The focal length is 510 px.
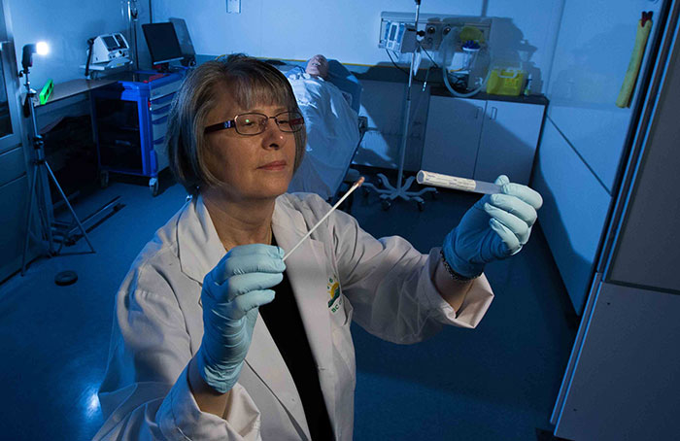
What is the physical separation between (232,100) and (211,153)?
12 centimetres

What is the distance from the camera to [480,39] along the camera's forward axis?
169 inches

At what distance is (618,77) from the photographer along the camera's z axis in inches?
101

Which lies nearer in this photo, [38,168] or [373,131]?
[38,168]

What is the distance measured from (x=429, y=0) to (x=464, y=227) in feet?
12.3

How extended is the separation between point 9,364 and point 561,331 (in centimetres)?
267

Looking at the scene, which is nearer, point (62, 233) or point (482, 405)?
point (482, 405)

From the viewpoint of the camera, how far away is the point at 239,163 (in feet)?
3.50

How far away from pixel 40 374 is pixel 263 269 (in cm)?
190

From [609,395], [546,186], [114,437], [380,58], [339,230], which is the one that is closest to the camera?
[114,437]

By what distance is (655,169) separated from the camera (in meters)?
1.63

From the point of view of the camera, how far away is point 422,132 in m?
4.77

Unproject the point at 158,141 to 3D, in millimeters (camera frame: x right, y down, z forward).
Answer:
(-1456, -636, 4121)

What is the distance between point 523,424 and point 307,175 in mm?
1548

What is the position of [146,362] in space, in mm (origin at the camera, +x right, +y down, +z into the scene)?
(-326, 239, 862)

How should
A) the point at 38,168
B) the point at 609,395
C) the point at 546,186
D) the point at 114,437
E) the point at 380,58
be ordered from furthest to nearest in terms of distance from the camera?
1. the point at 380,58
2. the point at 546,186
3. the point at 38,168
4. the point at 609,395
5. the point at 114,437

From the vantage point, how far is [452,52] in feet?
14.5

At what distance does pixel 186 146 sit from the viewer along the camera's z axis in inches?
43.4

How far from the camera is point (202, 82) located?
41.8 inches

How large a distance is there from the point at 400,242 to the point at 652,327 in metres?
1.09

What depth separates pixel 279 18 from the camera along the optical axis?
4.66 meters

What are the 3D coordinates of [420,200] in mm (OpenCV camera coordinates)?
(639, -159, 4086)

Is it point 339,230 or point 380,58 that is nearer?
point 339,230
